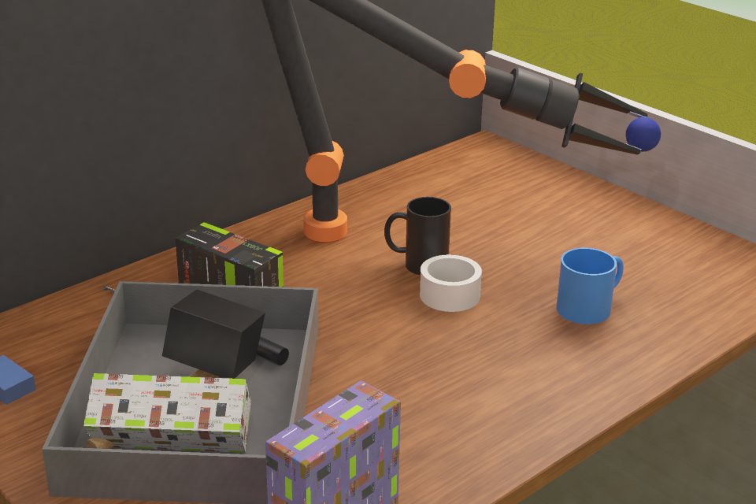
The camera sees the mug located at (587, 290) at a depth of 1.83m.
The box located at (226, 259) sits 1.85m from the camera.
The depth at the spot at pixel (308, 376) is 1.69m.
Going straight from the mug located at (587, 290) to the spot at pixel (210, 308) covers 0.58m.
The vector from the spot at pixel (606, 313) to the box located at (226, 259) has a length of 0.60m.
The spot at pixel (265, 304) is at a depth of 1.81m.
The spot at pixel (606, 313) appears at a camera distance of 1.86m.
